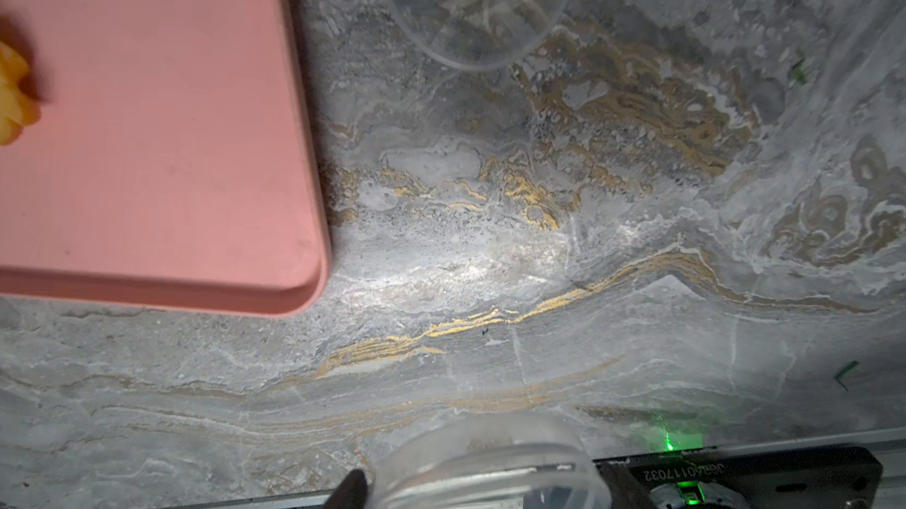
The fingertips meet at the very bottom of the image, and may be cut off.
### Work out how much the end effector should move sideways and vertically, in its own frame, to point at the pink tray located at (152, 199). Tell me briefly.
Go 15 centimetres left and 5 centimetres up.

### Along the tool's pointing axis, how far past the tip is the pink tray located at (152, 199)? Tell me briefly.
10 centimetres from the fingertips.

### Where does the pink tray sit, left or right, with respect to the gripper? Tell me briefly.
Should be left.

